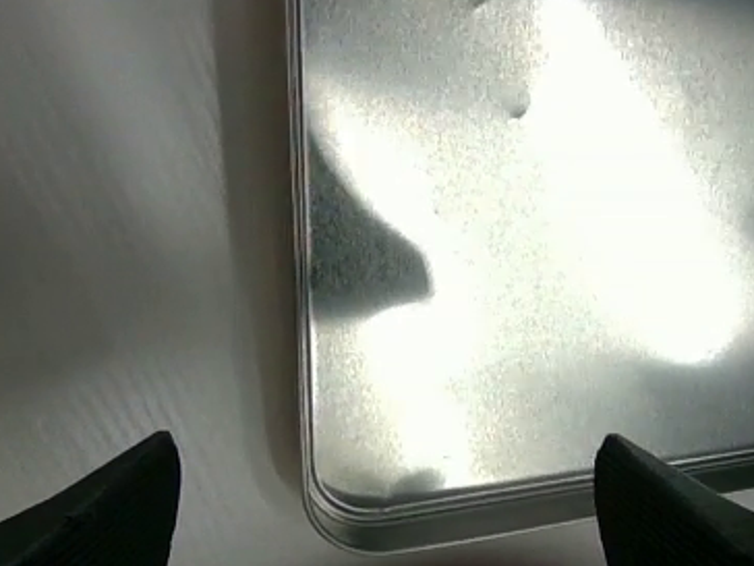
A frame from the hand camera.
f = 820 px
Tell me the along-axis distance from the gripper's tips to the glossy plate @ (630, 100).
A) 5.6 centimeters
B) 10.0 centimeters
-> B)
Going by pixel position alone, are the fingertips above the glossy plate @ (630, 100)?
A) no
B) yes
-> A)
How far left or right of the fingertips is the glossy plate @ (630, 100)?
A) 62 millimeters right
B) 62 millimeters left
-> A)
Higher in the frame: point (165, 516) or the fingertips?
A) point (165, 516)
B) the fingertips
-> B)
